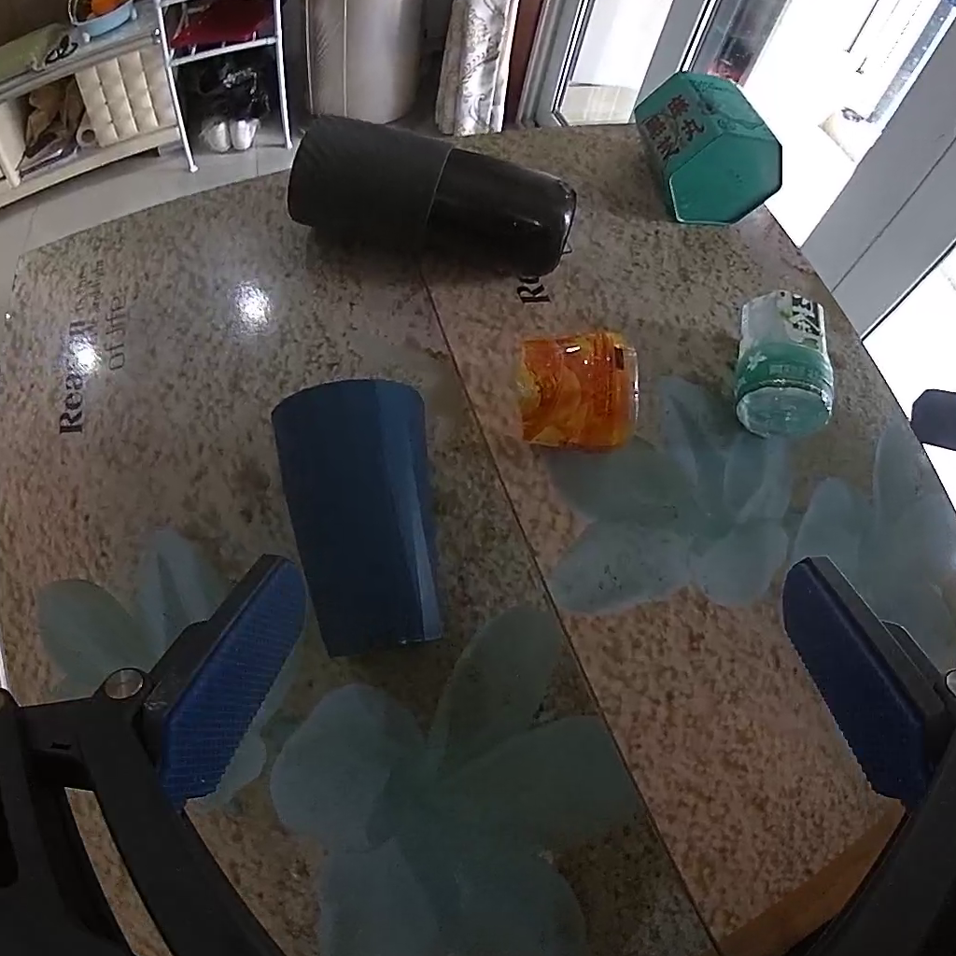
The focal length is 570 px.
How wide do my fingers need to spread to hold the orange jar seen at (577,386)?
A) 0.018 metres B) 0.033 metres C) 0.059 metres D) 0.010 metres
Answer:
C)
Quick one: depth of the orange jar seen at (577,386)?
A) 0.284 metres B) 0.191 metres C) 0.421 metres
Answer:
A)
For this image, determine the depth of the blue cup seen at (349,440).
A) 0.234 metres B) 0.429 metres
Answer:
A)
